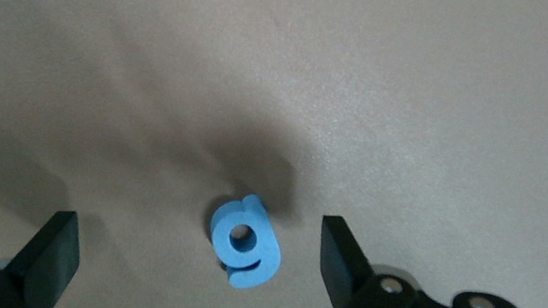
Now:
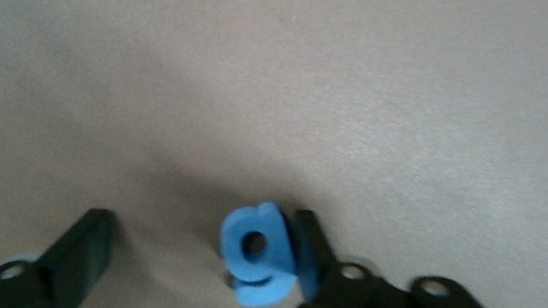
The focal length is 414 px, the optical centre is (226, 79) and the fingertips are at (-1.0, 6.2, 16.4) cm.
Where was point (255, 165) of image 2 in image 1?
[236, 155]
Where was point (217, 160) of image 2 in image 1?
[199, 147]
